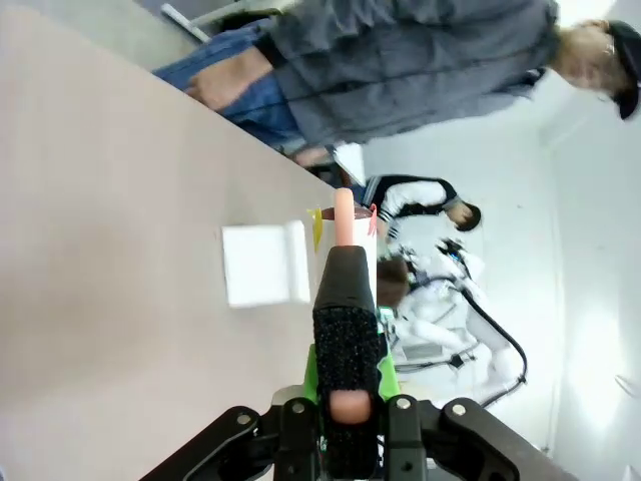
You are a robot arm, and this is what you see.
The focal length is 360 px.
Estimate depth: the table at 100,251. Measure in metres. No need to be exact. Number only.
0.3

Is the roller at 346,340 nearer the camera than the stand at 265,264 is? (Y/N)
Y.

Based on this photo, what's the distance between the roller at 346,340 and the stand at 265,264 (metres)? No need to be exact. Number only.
0.4

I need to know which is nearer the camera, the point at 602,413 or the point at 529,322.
point at 602,413

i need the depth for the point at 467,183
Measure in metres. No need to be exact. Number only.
3.5

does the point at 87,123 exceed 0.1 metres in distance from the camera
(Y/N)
Y.

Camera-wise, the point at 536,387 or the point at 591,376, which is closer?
point at 591,376

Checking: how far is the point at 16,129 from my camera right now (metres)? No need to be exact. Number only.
0.2

